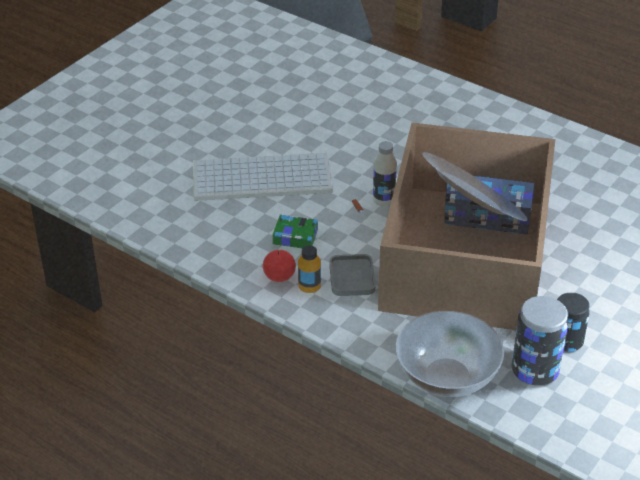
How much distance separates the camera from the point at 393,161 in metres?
2.69

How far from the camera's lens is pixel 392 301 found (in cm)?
248.5

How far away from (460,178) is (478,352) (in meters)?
0.39

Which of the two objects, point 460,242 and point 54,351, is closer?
point 460,242

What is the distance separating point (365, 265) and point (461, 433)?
3.421ft

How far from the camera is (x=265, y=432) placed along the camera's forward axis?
3.49m

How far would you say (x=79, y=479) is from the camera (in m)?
3.37

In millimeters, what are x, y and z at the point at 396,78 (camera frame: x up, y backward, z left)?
(392, -3119, -186)

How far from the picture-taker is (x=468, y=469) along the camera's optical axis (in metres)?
3.39

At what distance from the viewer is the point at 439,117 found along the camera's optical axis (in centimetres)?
299.7

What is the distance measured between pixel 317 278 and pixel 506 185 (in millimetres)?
441

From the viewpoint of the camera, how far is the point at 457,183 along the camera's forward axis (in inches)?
98.84

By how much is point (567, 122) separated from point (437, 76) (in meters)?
0.35

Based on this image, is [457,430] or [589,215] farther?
[457,430]

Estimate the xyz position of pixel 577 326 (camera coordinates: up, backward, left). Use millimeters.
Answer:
(-160, -2375, -476)

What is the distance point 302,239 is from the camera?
2.63m

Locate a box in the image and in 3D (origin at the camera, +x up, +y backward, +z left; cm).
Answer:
(484, 218), at (4.5, -265.7, -34.0)

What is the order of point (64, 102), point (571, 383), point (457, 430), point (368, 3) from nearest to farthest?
point (571, 383) < point (64, 102) < point (457, 430) < point (368, 3)

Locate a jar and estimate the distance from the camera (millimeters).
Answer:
(575, 319), 2368 millimeters
